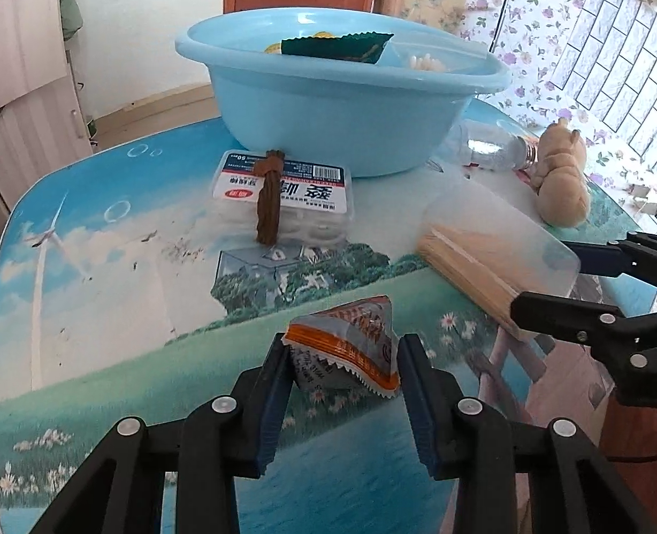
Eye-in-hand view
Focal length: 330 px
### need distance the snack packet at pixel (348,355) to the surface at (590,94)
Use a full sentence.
Going straight from the snack packet at pixel (348,355) to the surface at (590,94) covers 145.8 cm.

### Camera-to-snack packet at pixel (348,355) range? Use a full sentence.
Seen from the camera, the snack packet at pixel (348,355) lies at a depth of 9.6 cm.

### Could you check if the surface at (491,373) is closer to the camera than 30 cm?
Yep.

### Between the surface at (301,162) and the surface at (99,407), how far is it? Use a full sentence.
The direct distance between the surface at (99,407) and the surface at (301,162) works out to 16.2 cm.

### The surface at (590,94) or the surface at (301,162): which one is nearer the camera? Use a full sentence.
Weighing the surface at (590,94) against the surface at (301,162) for camera distance, the nearer is the surface at (301,162).

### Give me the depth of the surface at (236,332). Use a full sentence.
Along the camera's viewing axis, the surface at (236,332) is 14.0 cm out.

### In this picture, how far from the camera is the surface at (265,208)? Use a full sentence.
Along the camera's viewing axis, the surface at (265,208) is 14.9 cm out.

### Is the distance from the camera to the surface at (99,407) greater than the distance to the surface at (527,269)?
Nope.

